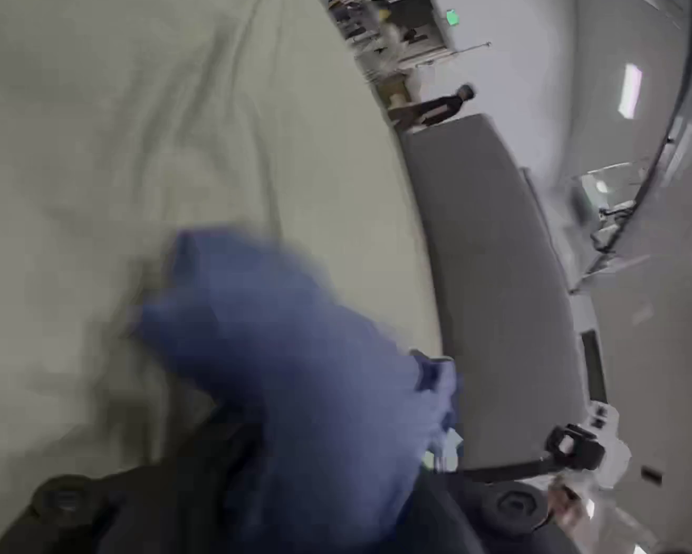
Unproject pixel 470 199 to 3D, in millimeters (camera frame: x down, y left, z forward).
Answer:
(-304, -519, 1148)

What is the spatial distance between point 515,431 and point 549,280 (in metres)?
0.507

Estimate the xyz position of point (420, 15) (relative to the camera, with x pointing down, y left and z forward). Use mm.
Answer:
(-4957, -1697, 4247)

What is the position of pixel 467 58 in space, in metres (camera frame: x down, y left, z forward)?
(-4.557, -2.834, 5.055)

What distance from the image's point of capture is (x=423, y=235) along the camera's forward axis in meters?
1.181

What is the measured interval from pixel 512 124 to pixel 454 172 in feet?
25.649

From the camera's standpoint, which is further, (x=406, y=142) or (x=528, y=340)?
(x=406, y=142)

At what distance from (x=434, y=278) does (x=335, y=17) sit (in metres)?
3.805

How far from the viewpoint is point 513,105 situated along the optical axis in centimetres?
616.0

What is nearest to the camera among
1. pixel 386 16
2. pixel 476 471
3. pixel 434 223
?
pixel 476 471

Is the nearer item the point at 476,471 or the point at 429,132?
the point at 476,471

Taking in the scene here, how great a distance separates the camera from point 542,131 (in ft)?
22.535

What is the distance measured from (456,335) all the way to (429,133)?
97.8 centimetres

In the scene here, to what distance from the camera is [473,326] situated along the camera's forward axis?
0.980 metres

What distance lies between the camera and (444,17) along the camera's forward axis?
13.740ft

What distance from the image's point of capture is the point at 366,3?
2100mm

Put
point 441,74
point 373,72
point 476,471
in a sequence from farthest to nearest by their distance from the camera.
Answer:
1. point 441,74
2. point 373,72
3. point 476,471

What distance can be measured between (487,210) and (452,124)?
1.753ft

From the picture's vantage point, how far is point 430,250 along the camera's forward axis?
1148 mm

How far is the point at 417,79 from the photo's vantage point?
5.544 m

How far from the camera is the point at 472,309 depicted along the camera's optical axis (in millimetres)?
1003

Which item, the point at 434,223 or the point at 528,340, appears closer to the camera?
the point at 528,340

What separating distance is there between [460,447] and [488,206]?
0.880 metres
